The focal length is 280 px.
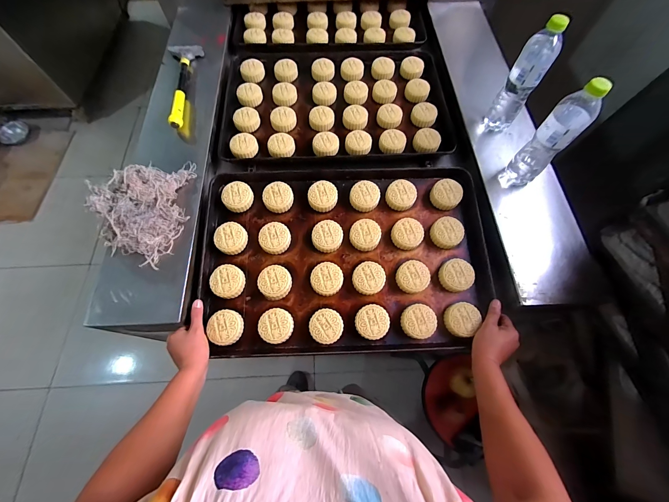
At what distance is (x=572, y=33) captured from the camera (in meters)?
1.220

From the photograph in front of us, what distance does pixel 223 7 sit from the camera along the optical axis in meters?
0.926

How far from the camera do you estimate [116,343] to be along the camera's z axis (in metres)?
1.399

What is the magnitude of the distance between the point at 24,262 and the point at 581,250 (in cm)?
253.7

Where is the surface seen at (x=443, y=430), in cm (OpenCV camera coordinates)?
(31.9, 52.8, 82.7)

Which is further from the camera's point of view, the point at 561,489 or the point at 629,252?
the point at 629,252

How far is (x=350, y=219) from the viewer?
643mm

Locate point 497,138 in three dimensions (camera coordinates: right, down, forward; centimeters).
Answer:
(41.4, -28.5, 71.5)

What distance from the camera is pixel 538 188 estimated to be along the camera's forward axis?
941mm

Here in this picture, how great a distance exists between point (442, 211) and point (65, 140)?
2475 millimetres

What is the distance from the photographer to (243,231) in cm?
60.8

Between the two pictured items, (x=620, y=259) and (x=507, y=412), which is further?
(x=620, y=259)

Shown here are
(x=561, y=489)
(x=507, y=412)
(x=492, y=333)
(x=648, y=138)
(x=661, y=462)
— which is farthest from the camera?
(x=648, y=138)

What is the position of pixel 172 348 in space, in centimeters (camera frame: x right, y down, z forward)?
(-29.2, 17.5, 50.8)

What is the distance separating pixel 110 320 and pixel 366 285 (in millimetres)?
493

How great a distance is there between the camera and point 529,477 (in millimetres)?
339

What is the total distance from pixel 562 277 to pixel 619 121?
87.3 centimetres

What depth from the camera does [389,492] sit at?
0.232 metres

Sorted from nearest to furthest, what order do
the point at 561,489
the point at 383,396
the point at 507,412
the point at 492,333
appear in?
the point at 561,489 < the point at 507,412 < the point at 492,333 < the point at 383,396

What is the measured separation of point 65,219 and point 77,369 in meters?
0.954

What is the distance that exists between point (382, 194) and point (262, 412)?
50.2cm

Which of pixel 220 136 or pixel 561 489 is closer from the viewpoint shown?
pixel 561 489

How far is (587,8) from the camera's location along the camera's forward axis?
1.155m
